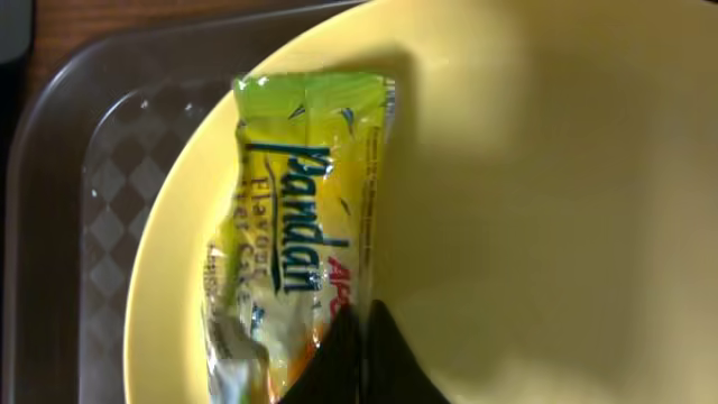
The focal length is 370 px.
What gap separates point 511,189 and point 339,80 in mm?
55

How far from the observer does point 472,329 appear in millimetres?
101

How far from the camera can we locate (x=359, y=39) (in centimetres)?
9.1

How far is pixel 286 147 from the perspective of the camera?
3.60 inches

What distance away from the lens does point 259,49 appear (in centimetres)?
11.6

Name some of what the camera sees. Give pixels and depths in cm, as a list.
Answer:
- snack wrapper (294, 225): 9.1 cm
- yellow plate (539, 225): 9.7 cm
- brown tray (67, 168): 13.6 cm

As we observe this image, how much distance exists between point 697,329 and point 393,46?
100 millimetres

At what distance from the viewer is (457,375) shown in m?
0.10

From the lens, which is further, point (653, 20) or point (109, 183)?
point (109, 183)

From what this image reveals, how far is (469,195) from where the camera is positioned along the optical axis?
0.10 m

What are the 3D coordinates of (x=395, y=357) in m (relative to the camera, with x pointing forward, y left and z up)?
(0.065, -0.007, -0.028)

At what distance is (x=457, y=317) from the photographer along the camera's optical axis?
0.10 m

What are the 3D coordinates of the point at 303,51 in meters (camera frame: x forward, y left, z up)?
(0.092, 0.013, 0.038)

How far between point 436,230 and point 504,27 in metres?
0.06

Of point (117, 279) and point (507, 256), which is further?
point (117, 279)

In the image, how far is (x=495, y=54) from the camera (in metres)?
0.09

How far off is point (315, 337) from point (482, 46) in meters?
0.08
